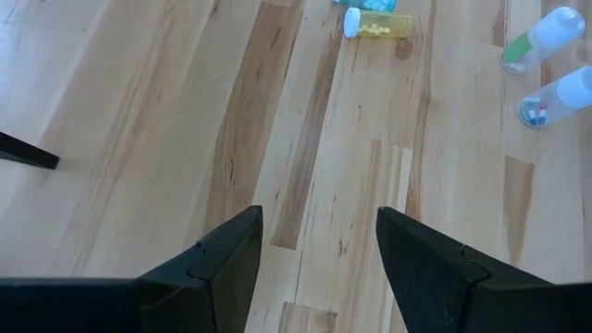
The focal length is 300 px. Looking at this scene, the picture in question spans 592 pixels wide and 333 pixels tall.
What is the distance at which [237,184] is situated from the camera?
9.85 inches

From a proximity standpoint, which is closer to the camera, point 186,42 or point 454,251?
point 454,251

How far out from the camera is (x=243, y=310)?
81 millimetres

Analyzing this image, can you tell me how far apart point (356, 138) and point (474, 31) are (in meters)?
0.19

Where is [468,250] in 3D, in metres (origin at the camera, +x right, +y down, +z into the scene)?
(0.042, 0.020, 0.073)

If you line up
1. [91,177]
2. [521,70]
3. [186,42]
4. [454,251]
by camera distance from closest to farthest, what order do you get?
[454,251]
[91,177]
[186,42]
[521,70]

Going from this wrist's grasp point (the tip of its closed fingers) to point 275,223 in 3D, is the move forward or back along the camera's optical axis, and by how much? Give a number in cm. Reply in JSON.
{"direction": "forward", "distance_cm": 13.7}

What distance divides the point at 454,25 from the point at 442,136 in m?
0.13

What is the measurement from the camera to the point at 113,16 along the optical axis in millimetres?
272

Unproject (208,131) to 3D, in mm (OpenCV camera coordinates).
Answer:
(-77, -32, 258)

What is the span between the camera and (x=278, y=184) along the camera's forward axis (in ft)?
0.83

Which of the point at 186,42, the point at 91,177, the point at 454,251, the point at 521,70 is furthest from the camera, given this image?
the point at 521,70

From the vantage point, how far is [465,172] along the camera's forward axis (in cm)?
27.9

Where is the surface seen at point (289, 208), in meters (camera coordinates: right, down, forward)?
(-0.007, 0.033, 0.251)

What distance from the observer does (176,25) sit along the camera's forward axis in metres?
0.28

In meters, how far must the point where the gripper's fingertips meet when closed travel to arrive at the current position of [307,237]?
0.14

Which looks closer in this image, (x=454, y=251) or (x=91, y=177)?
(x=454, y=251)

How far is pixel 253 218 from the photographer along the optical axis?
91 millimetres

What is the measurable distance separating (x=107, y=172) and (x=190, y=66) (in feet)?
0.38

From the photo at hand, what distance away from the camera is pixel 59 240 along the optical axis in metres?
0.22

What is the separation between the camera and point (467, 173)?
0.916 feet

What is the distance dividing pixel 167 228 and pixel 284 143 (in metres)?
0.12

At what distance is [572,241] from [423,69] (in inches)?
8.38

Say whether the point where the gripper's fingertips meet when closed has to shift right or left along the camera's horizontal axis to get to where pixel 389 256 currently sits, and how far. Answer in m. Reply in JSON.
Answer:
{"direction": "right", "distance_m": 0.019}

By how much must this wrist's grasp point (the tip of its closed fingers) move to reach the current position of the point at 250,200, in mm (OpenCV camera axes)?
(-50, 7, 139)

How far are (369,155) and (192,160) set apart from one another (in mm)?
154
